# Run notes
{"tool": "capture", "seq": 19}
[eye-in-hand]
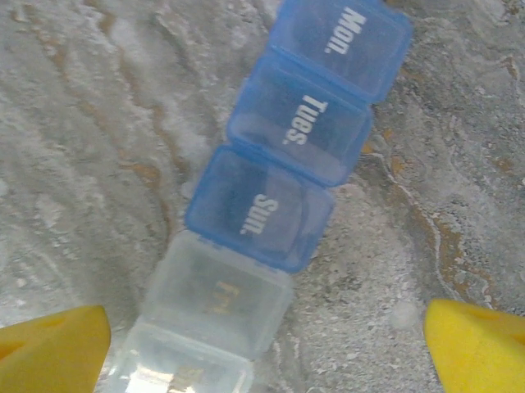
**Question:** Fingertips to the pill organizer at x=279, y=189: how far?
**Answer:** 3.8cm.

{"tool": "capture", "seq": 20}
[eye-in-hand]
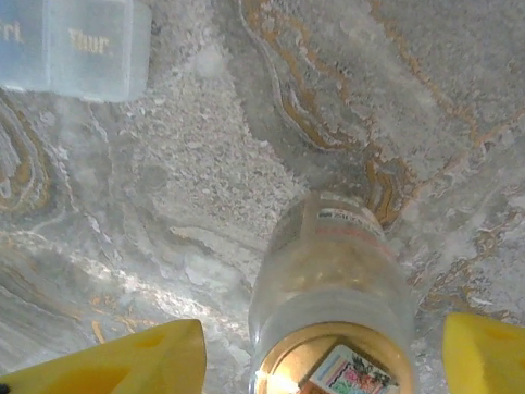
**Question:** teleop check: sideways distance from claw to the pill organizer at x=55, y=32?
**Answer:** Something like 9.7cm to the left.

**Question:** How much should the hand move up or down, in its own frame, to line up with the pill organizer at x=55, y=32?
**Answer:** Roughly 5.4cm up.

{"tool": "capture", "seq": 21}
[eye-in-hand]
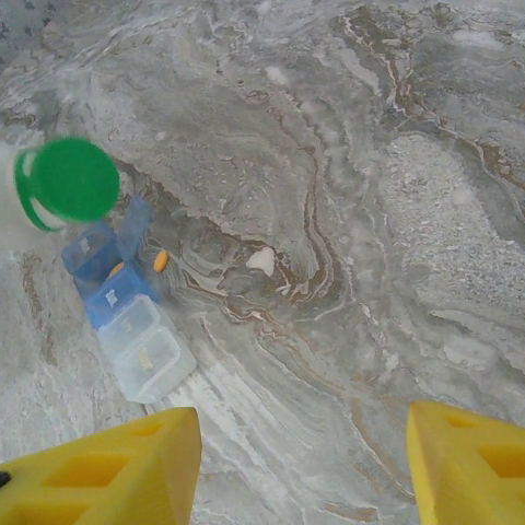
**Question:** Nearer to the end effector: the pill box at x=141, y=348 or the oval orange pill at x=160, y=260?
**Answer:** The pill box is the nearer one.

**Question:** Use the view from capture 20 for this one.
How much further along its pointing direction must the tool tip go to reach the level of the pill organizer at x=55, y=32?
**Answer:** The pill organizer at x=55, y=32 is 9.2cm ahead.

